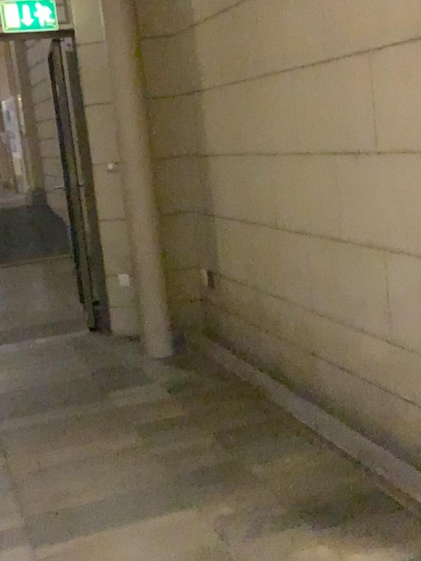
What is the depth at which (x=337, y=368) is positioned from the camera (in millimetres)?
4081

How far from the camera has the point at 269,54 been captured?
4.28 m

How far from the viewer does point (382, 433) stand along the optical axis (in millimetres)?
3712

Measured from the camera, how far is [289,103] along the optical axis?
415 cm

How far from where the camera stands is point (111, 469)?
146 inches

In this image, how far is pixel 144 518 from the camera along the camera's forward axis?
322 cm

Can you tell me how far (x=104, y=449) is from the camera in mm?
3965

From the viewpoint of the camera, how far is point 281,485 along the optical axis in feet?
11.1
